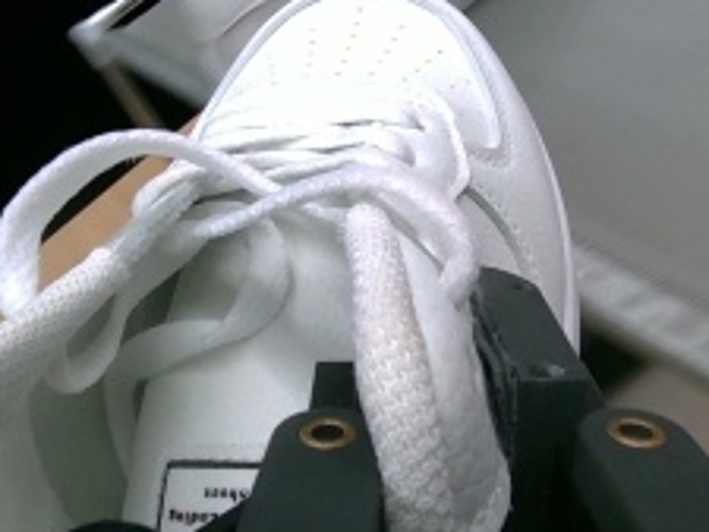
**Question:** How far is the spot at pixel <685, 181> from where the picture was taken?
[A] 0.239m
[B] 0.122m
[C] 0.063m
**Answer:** [A]

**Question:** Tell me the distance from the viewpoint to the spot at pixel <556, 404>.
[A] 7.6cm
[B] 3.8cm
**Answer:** [A]

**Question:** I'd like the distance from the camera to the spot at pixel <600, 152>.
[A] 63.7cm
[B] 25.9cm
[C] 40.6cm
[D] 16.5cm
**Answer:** [B]

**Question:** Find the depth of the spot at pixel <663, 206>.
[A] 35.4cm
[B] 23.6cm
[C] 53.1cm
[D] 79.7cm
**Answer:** [B]

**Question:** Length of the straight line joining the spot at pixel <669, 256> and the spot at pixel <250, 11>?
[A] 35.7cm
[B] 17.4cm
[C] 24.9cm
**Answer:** [B]

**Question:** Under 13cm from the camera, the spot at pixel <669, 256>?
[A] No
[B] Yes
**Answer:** [A]

